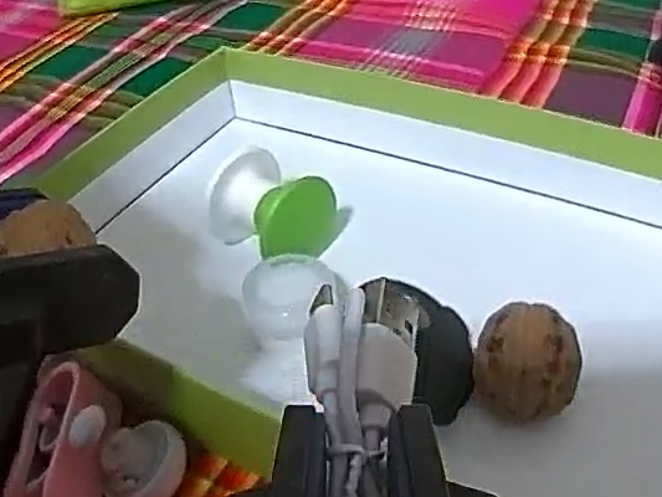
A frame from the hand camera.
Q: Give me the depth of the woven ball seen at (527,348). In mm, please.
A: The z-distance from the camera to the woven ball seen at (527,348) is 189 millimetres.
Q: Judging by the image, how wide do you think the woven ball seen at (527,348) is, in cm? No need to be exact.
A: The woven ball seen at (527,348) is approximately 3 centimetres in width.
